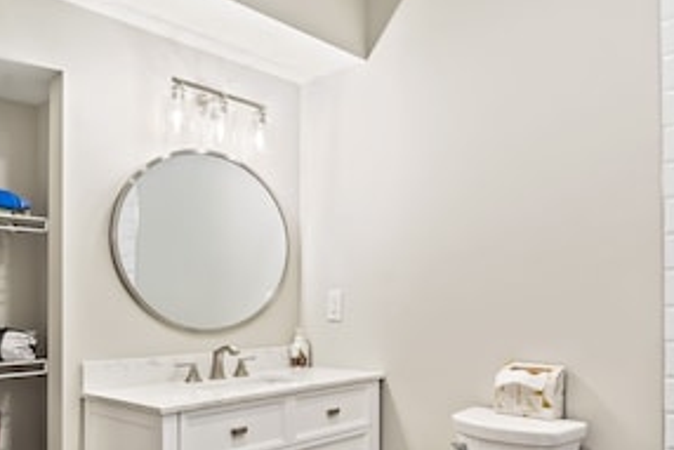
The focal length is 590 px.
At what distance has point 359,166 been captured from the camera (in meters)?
2.63

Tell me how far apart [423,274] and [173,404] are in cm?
97

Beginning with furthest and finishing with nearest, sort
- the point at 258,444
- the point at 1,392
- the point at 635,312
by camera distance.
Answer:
the point at 1,392 → the point at 258,444 → the point at 635,312

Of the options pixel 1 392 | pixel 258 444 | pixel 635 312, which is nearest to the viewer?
pixel 635 312

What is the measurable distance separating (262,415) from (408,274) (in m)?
0.75

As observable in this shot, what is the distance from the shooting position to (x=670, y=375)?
1.51 meters

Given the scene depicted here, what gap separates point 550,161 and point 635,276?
0.50 metres

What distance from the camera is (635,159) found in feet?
5.51

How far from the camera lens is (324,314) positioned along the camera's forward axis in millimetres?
2727

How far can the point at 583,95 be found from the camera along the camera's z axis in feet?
6.04

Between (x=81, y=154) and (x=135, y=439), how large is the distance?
39.2 inches

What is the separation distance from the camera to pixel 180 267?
2.54m

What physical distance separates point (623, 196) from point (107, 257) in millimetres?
1799

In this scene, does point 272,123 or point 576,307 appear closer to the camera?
point 576,307

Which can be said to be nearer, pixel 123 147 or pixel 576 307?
pixel 576 307

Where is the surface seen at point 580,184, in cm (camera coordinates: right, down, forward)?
(80, -13, 182)

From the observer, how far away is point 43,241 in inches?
100.0

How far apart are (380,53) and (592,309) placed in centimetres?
143

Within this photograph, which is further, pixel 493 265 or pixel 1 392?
pixel 1 392

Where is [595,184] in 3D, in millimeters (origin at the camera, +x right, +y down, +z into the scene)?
(831, -131, 1778)

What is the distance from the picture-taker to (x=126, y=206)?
2.41 metres

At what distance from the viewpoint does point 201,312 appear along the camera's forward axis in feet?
8.43

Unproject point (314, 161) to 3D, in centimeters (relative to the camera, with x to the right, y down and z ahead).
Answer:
(-6, -28, 285)
